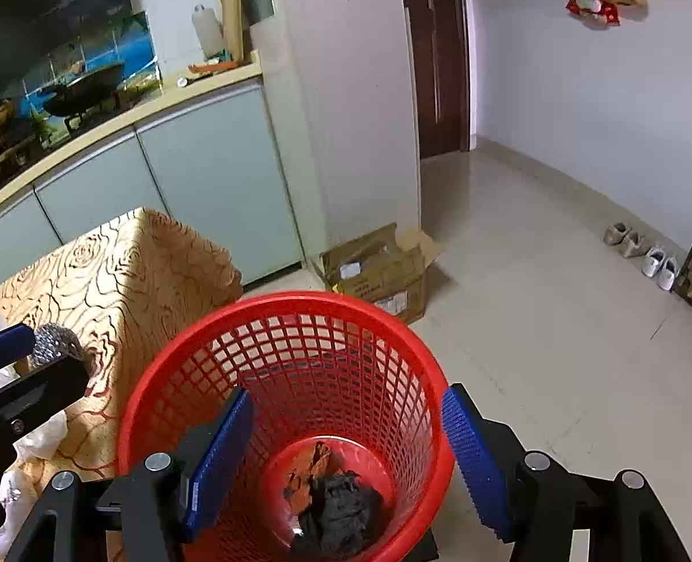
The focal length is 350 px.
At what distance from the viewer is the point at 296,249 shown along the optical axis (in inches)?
51.10

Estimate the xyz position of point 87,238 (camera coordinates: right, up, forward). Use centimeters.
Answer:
(-36.2, 6.6, 39.7)

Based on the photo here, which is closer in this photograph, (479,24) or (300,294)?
(300,294)

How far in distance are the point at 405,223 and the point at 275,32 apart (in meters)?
0.679

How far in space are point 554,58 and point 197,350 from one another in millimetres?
1940

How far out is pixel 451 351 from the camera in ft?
3.261

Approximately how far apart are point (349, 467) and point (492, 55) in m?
2.159

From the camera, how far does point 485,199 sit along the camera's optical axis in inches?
63.63

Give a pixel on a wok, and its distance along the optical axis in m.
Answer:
[84,92], 0.758 m

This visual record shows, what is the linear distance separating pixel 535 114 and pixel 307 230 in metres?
1.458

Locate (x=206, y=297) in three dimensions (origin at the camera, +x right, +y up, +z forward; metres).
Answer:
(-0.237, -0.025, 0.567)

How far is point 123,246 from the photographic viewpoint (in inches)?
13.97

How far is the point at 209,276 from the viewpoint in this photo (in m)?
0.561

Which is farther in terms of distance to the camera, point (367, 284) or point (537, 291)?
point (537, 291)

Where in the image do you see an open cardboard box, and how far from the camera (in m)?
(380, 272), 0.943 m

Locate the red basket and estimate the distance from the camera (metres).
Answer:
(150,404), 0.206 metres

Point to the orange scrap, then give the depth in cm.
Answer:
(314, 461), 29.1 cm

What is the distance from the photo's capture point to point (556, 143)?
5.073 feet

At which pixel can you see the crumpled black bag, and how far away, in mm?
(337, 519), 221 mm

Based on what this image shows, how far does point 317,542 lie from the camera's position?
219mm

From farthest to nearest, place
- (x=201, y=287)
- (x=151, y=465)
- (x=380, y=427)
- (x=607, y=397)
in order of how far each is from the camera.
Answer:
(x=607, y=397) → (x=201, y=287) → (x=380, y=427) → (x=151, y=465)

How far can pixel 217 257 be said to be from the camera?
0.569 m
